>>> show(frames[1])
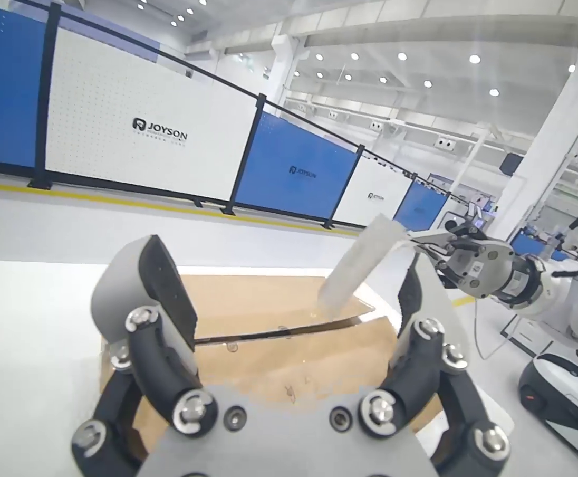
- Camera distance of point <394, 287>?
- approximately 2.60 m
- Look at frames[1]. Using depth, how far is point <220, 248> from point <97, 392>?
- approximately 1.75 m
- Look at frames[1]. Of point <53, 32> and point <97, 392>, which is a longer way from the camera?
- point <53, 32>
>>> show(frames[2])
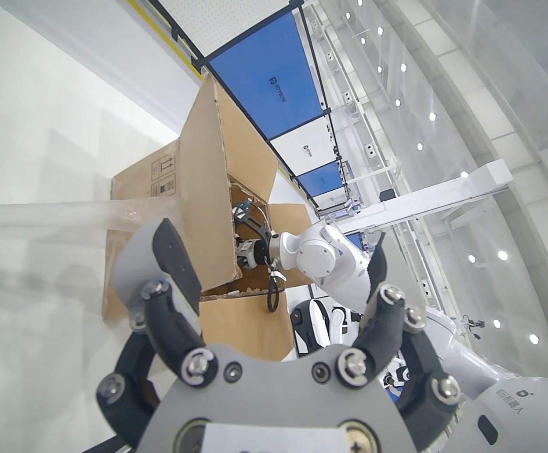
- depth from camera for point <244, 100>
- approximately 2.59 m
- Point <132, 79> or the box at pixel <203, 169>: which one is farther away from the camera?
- point <132, 79>
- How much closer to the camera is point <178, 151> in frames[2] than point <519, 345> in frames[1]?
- 2.02 m
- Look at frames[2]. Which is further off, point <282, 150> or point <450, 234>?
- point <450, 234>
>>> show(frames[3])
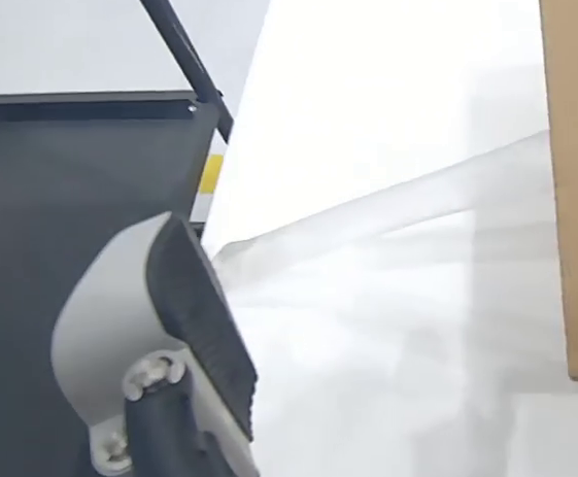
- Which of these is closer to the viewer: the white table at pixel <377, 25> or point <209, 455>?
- point <209, 455>
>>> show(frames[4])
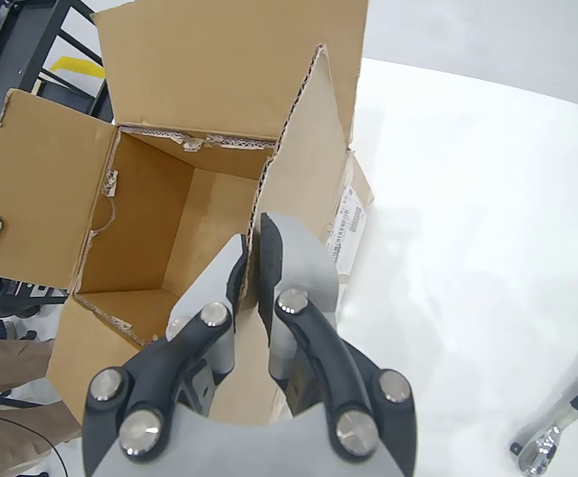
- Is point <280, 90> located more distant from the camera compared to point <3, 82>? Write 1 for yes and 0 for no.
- 0
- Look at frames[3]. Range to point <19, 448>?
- approximately 0.52 m
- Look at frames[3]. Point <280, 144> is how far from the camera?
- approximately 0.34 m
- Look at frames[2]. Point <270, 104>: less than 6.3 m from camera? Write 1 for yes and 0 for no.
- 1
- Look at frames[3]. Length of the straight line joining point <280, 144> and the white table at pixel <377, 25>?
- approximately 0.13 m
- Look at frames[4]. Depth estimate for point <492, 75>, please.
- approximately 0.93 m
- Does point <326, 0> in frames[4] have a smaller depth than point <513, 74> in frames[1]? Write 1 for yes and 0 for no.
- 1
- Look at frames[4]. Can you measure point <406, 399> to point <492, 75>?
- approximately 1.22 m
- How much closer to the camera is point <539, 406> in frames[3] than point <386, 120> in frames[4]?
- 0.17 m
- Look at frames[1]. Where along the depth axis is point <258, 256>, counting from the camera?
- approximately 2.14 m
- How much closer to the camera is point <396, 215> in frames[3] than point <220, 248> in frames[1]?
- 1.72 m
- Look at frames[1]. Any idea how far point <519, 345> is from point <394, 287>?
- approximately 1.33 m
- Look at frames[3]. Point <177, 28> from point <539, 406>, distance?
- approximately 0.52 m
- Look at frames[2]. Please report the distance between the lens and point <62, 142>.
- approximately 0.31 m
